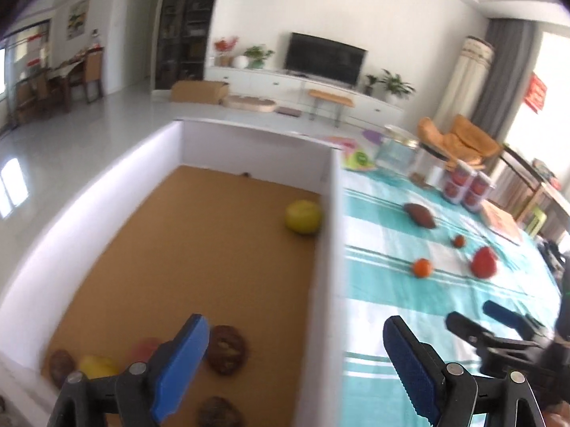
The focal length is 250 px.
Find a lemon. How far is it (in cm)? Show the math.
Position in the image: (302, 215)
Endpoints: (303, 199), (303, 234)
Size in the image = 234 - 199 = 35 px
True size ~ 4.9 cm
Distance = focal length * true size / size in the image = 250 * 4.9 / 35 = 35.0 cm
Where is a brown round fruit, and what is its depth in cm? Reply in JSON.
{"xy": [221, 421], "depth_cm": 16.0}
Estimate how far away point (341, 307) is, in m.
0.179
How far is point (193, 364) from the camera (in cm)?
9.0
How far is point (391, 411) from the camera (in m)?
0.214
